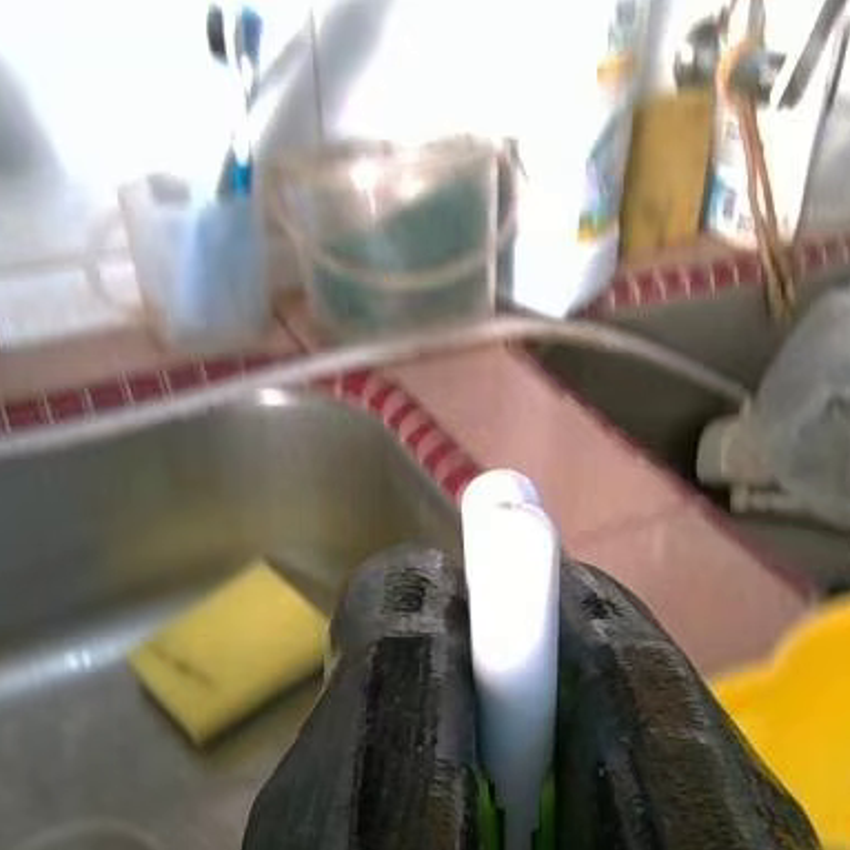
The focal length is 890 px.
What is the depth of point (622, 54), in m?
0.44
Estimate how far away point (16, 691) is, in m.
0.47
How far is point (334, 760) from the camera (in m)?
0.07
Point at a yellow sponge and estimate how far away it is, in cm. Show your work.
Location: (249, 642)
Opposite edges: (161, 705), (305, 601)
Size in pixels = sqrt((305 - 161)^2 + (705 - 601)^2) = 178 px
Physical size ≈ 9.2 cm
Depth = focal length * physical size / size in pixels = 890 * 9.2 / 178 = 46.0 cm
